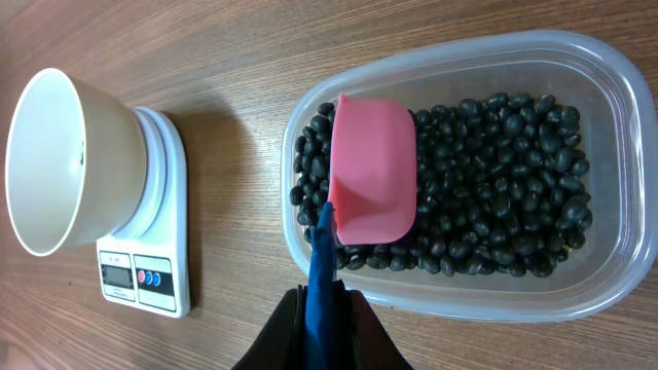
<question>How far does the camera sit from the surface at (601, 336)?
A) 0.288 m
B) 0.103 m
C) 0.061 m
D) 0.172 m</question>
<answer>D</answer>
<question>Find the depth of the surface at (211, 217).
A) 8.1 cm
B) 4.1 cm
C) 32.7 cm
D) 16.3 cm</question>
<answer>C</answer>
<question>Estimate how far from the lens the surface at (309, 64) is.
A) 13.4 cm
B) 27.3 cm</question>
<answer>B</answer>
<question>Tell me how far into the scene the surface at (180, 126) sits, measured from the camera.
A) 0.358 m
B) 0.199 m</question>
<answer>A</answer>
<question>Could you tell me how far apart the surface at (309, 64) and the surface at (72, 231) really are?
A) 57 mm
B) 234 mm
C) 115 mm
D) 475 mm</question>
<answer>B</answer>
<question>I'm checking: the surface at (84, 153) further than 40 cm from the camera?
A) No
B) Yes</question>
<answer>A</answer>
